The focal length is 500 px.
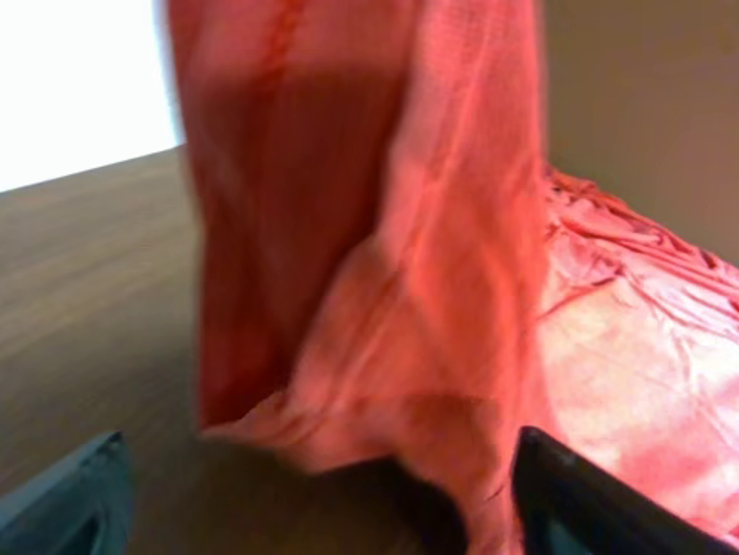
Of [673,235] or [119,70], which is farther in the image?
[673,235]

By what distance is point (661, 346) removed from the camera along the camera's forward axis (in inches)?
21.37

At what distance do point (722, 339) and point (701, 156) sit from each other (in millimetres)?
326

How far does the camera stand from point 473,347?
0.317 feet

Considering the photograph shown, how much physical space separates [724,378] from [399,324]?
1.913 ft

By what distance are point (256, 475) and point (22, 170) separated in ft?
1.007

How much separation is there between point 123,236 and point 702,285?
704 mm

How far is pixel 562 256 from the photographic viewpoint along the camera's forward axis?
0.613m

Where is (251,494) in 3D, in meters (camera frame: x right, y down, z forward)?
(-0.064, 0.117, 0.265)

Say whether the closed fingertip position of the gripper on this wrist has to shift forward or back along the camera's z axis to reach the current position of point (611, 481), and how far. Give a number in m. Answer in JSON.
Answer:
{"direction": "back", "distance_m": 0.021}

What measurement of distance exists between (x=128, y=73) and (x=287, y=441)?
0.423 meters

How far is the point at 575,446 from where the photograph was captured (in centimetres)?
38.1

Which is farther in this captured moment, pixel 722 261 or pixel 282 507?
pixel 722 261

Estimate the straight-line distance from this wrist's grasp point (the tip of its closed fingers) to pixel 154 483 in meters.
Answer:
0.199

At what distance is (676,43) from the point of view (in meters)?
0.757

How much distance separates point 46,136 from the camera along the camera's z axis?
0.378 m

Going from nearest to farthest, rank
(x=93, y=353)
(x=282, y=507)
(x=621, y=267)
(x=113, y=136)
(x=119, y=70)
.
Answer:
1. (x=282, y=507)
2. (x=93, y=353)
3. (x=119, y=70)
4. (x=113, y=136)
5. (x=621, y=267)

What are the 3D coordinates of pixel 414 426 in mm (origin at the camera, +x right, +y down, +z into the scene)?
(10, 32, 110)

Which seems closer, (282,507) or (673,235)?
(282,507)

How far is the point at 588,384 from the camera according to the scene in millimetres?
446

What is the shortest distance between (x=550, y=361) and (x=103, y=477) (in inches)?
16.65

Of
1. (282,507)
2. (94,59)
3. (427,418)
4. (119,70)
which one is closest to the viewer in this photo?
(427,418)

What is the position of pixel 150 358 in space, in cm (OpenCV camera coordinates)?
(-13.9, 5.1, 30.5)

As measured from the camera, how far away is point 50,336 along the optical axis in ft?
0.946

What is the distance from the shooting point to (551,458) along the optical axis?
83 millimetres

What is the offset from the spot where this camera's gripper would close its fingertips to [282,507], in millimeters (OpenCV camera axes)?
(-37, 90, 171)

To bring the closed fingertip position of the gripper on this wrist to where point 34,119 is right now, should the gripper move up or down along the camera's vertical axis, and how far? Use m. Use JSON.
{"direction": "up", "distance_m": 0.156}
